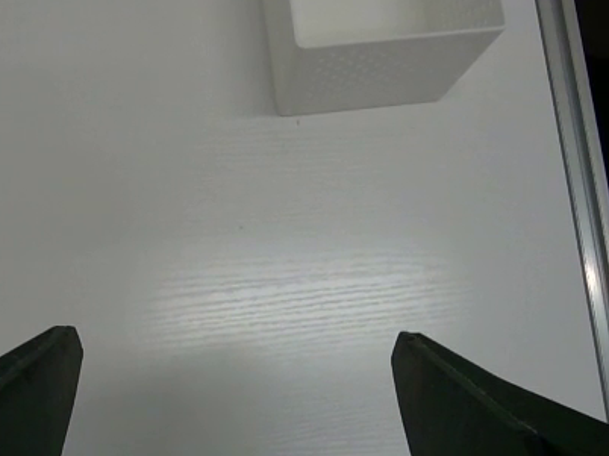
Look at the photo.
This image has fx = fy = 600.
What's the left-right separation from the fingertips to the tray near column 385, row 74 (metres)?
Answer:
Right: 0.09 metres.
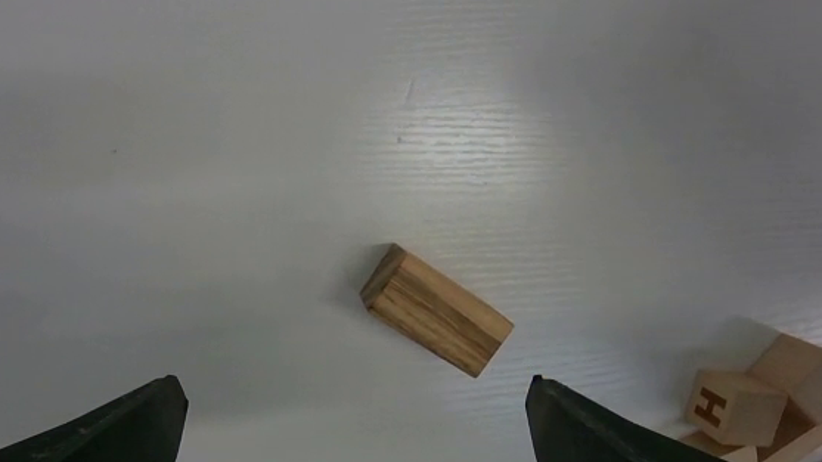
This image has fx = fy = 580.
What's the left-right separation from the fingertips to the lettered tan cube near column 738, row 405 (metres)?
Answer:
Right: 0.18 metres.
